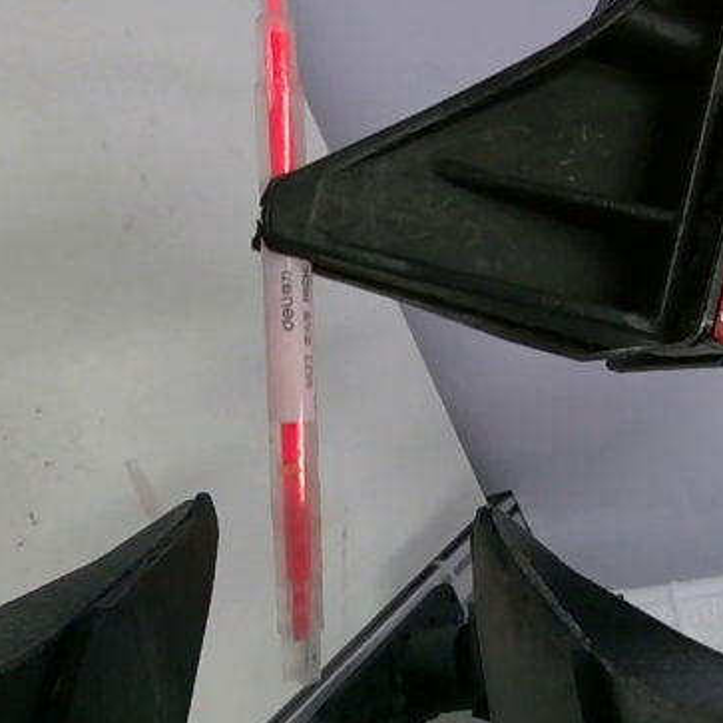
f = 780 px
> What lateral offset do the fingertips have to make up to be aligned with the red pen @ (289, 299)?
0.4 inches to the left
> Would the hand remain short of the red pen @ (289, 299) following a 2 inches forward move along its axis? Reply YES or NO.
NO
